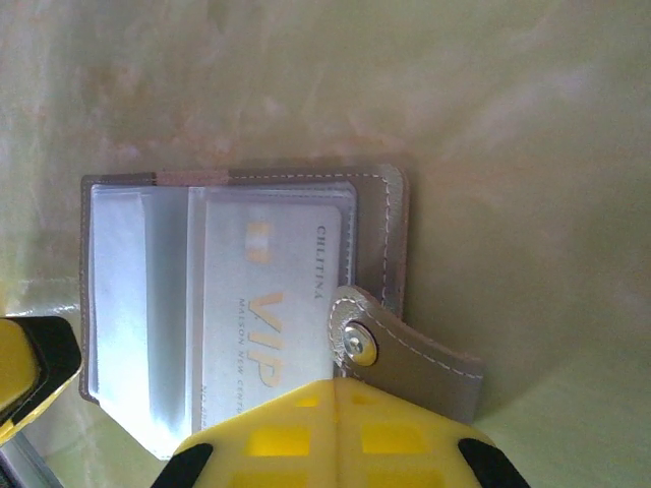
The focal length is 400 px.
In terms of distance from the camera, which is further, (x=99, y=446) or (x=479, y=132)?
(x=99, y=446)

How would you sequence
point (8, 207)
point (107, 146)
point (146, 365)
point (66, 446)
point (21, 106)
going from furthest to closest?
point (8, 207)
point (21, 106)
point (66, 446)
point (107, 146)
point (146, 365)

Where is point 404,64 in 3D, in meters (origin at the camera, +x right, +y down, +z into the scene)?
(0.017, -0.041, 0.090)

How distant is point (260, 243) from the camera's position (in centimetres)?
10.8

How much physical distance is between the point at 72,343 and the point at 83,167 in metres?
0.122

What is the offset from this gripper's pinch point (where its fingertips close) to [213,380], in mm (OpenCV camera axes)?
(-37, 6, 29)

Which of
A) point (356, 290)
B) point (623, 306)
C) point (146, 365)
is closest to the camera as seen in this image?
point (623, 306)

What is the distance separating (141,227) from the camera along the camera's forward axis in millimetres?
140

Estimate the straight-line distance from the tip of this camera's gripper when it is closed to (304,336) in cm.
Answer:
1.7

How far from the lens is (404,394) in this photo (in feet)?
0.269

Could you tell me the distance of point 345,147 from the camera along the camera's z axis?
0.328 ft

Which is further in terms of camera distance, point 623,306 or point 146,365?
point 146,365

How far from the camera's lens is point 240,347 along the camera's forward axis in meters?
0.114

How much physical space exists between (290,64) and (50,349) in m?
0.094

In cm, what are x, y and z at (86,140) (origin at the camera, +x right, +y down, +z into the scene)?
(-11.6, -5.0, 18.8)

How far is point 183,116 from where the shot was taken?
14.1 cm

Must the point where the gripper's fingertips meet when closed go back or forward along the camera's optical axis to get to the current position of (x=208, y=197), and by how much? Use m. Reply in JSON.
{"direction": "forward", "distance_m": 0.028}

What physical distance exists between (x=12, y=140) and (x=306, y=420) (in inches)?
11.32

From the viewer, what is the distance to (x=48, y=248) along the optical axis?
223 mm

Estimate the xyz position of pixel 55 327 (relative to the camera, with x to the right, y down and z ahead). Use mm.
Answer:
(-69, 21, 99)

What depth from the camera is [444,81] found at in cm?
8.4

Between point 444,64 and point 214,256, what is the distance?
0.080m

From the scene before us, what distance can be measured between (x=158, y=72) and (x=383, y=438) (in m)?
0.148

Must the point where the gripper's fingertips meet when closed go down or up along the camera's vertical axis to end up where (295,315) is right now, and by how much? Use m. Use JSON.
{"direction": "up", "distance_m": 0.018}

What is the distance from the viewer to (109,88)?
17.3 cm

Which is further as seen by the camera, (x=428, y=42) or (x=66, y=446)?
(x=66, y=446)

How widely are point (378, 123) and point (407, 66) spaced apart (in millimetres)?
14
